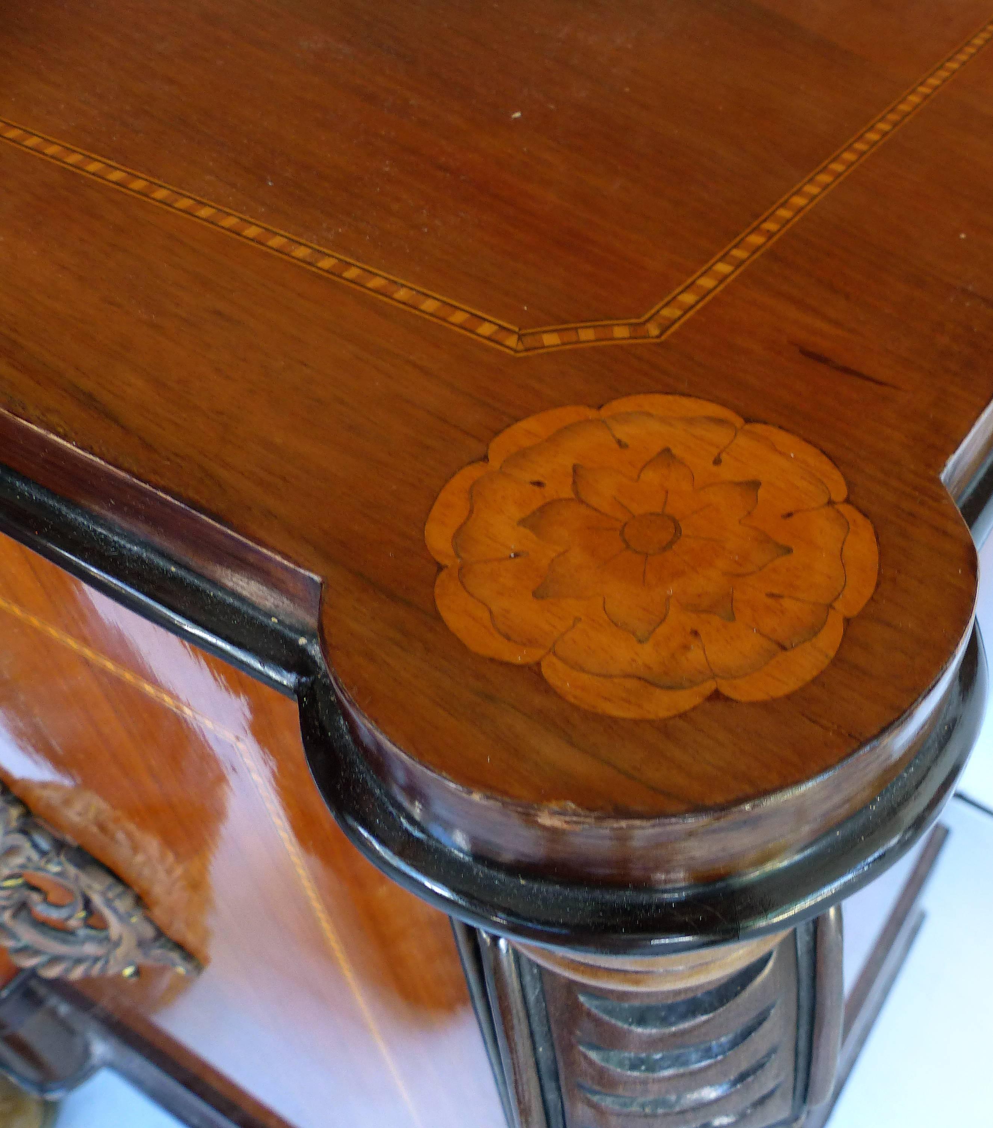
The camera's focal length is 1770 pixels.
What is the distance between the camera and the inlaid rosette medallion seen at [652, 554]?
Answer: That's 35.5cm.
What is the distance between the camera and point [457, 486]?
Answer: That's 37.2cm.
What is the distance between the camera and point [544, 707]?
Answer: That's 33.7cm.
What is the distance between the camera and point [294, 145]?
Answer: That's 46.4cm.
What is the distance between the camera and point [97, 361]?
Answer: That's 40.0cm.
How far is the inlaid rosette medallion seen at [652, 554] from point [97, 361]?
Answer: I get 13.7cm.
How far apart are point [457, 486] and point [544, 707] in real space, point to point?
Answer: 5.9cm
